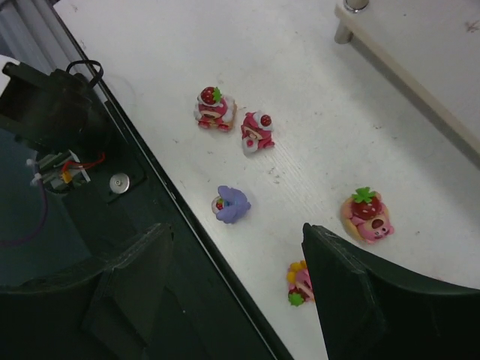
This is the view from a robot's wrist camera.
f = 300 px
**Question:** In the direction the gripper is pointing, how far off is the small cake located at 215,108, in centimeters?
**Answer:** 21.9cm

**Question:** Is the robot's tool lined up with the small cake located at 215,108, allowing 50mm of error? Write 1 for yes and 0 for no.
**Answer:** 0

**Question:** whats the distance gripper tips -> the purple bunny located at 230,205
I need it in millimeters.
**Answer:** 179mm

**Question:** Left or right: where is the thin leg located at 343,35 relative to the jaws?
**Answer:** right

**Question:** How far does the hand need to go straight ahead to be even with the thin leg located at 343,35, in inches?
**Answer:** 12.7in

